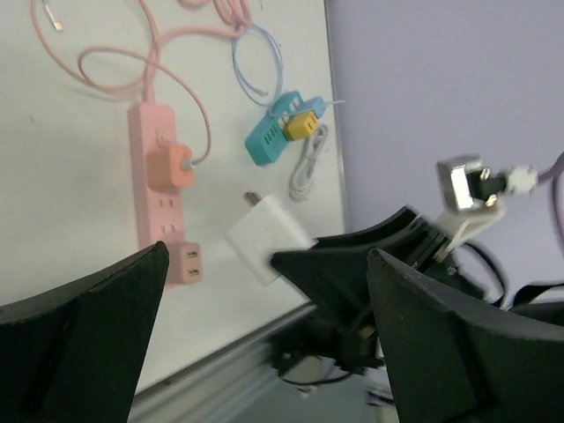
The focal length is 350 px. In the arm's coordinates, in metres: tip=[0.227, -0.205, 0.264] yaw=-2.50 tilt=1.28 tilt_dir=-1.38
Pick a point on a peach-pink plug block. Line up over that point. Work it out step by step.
Peach-pink plug block: at (157, 158)
Going straight down, the gripper lands at: (29, 259)
Offset right in the image ≈ 0.082 m
Offset up in the image ≈ 0.103 m
Image right, in the arm's axes = (cos(yaw), sin(yaw)) = (cos(-2.50), sin(-2.50)) = (-0.801, -0.598)
Image up, in the arm's axes = (-sin(yaw), cos(yaw)) = (0.598, -0.801)
Move = offset right · image right + offset up · image up = 0.082 · (-0.801, -0.598) + 0.103 · (0.598, -0.801) = (-0.004, -0.132) m
Goal = tip + move = (0.227, -0.205) + (-0.004, -0.132) = (0.223, -0.337) m
Distance to move = √((-0.004)² + (-0.132)²) = 0.132 m
Lined up to begin with (within 0.02 m)? 0.132 ≥ 0.02, so no
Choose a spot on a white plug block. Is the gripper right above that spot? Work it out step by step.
White plug block: at (269, 229)
Going straight down, the gripper lands at: (29, 259)
Offset right in the image ≈ 0.101 m
Offset up in the image ≈ 0.026 m
Image right, in the arm's axes = (cos(yaw), sin(yaw)) = (cos(-2.50), sin(-2.50)) = (-0.801, -0.598)
Image up, in the arm's axes = (-sin(yaw), cos(yaw)) = (0.598, -0.801)
Move = offset right · image right + offset up · image up = 0.101 · (-0.801, -0.598) + 0.026 · (0.598, -0.801) = (-0.065, -0.081) m
Goal = tip + move = (0.227, -0.205) + (-0.065, -0.081) = (0.162, -0.286) m
Distance to move = √((-0.065)² + (-0.081)²) = 0.104 m
Lined up (within 0.02 m)? 0.104 ≥ 0.02, so no
